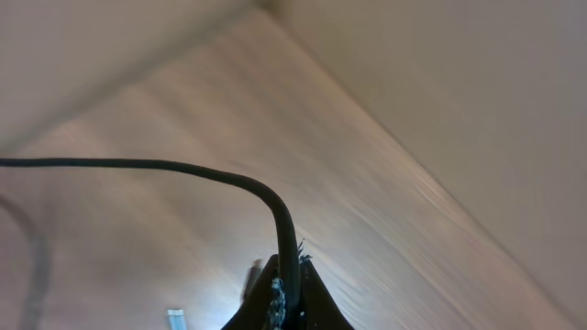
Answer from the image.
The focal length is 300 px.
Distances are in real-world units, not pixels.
Point 405,150 and point 129,206 are 47 centimetres apart.
As the crow flies, point 89,216 to point 169,252 is 11 centimetres.
Between point 405,150 and point 89,216, the more distant from the lens is point 405,150.
